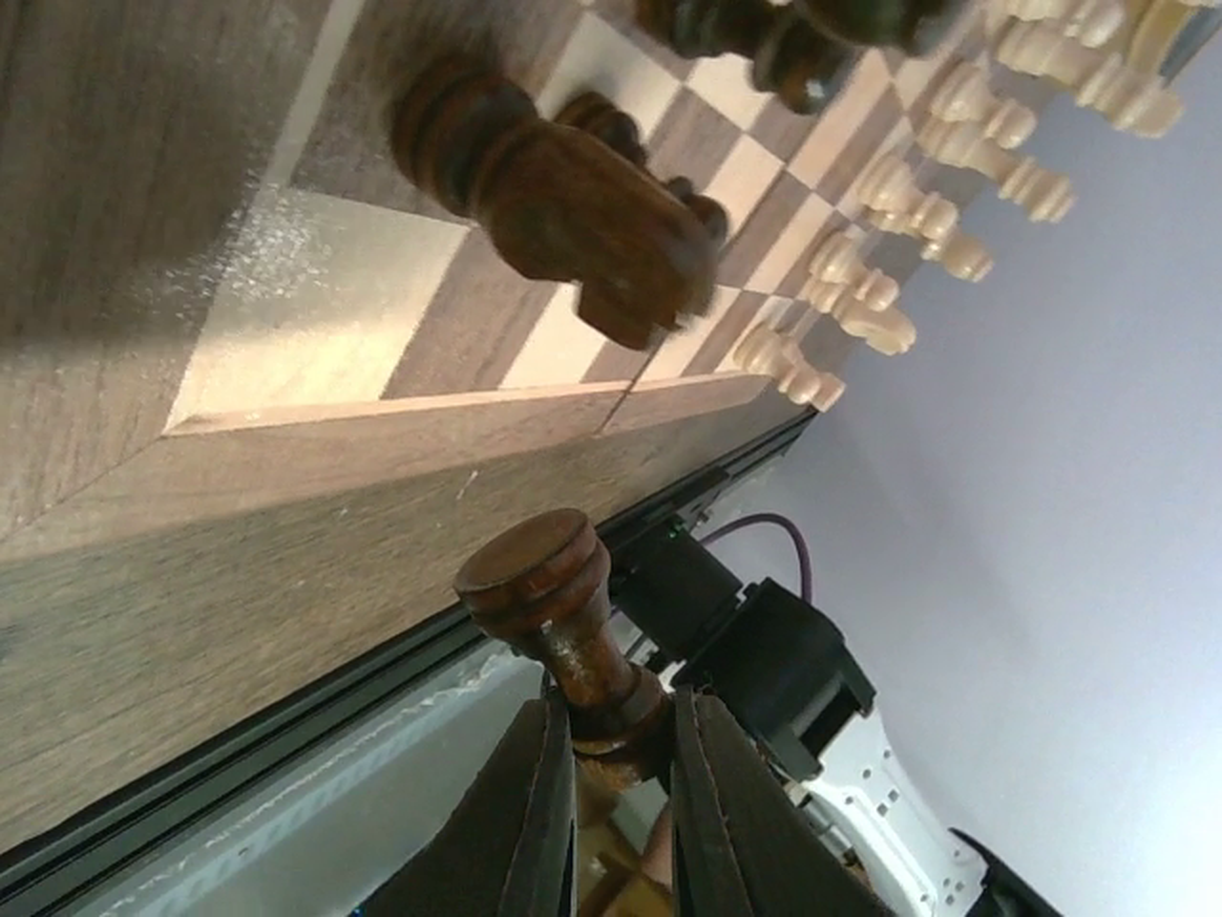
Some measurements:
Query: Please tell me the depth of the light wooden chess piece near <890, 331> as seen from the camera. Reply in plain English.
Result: 252 mm from the camera.
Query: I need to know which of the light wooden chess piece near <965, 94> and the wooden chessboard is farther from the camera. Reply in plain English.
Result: Looks like the light wooden chess piece.
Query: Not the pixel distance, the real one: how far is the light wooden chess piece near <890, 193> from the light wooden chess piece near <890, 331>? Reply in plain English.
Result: Somewhere around 48 mm.
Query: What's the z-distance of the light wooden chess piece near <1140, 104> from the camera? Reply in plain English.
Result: Around 218 mm.
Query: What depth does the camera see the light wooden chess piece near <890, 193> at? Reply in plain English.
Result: Depth: 221 mm.
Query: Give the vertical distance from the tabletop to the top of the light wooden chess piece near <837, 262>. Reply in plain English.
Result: Its top is 54 mm up.
